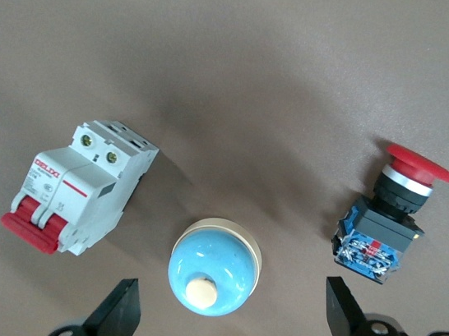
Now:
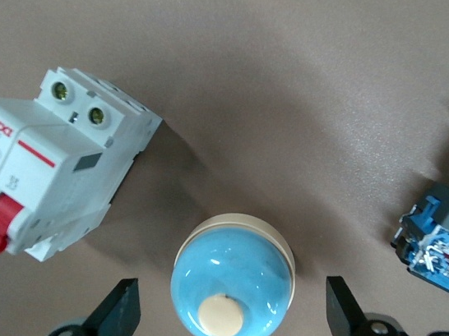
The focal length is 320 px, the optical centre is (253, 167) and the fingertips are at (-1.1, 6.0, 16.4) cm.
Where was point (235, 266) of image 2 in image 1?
[213, 258]
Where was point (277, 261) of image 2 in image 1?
[244, 254]
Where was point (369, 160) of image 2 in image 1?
[313, 178]
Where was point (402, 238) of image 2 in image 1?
[336, 236]
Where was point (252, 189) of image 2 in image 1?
[226, 199]
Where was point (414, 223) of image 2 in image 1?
[344, 226]
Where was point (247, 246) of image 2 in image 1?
[222, 243]
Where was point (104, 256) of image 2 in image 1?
[119, 249]
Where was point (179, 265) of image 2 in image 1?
[174, 256]
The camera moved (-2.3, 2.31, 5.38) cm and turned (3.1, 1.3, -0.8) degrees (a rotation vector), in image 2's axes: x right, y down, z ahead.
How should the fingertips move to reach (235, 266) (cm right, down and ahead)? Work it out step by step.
In image 1: (213, 258)
Lens distortion: small
With the camera's turn undone = (213, 258) rotated by (-3.1, -1.3, 0.8) degrees = (203, 277)
Parallax in x = 203 - 235 = -32 px
Pixels from centre = 203 - 253 = -50 px
Depth = (focal length * move right - pixels from centre * move ahead) / parallax = (320 * (-2.3) - (-50) * 5.38) / (-32) = (-736 - (-269)) / (-32) = -467 / (-32) = 14.6 cm
Right of the camera = (x - centre x) * depth / focal length = (235 - 253) * 14.6 / 320 = -0.8 cm
Down from the camera = (y - centre y) * depth / focal length = (266 - 167) * 14.6 / 320 = 4.5 cm
From the fingertips = (right, down, depth) - fingertips = (-0.8, 4.5, 14.6) - (-1.1, 6.0, 16.4) = (0.3, -1.5, -1.8) cm
Would closing now pinch that exact spot? maybe
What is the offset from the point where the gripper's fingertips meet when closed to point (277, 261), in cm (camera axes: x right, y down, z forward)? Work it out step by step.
In image 1: (244, 254)
Lens distortion: small
With the camera's turn undone = (244, 254) rotated by (-3.1, -1.3, 0.8) degrees = (235, 273)
Parallax in x = 235 - 277 = -42 px
Pixels from centre = 235 - 253 = -18 px
Depth = (focal length * move right - pixels from centre * move ahead) / parallax = (320 * (-2.3) - (-18) * 5.38) / (-42) = (-736 - (-96.84)) / (-42) = -639.16 / (-42) = 15.2 cm
Right of the camera = (x - centre x) * depth / focal length = (277 - 253) * 15.2 / 320 = 1.1 cm
Down from the camera = (y - centre y) * depth / focal length = (261 - 167) * 15.2 / 320 = 4.5 cm
From the fingertips = (right, down, depth) - fingertips = (1.1, 4.5, 15.2) - (-1.1, 6.0, 16.4) = (2.2, -1.5, -1.2) cm
Would closing now pinch that exact spot? maybe
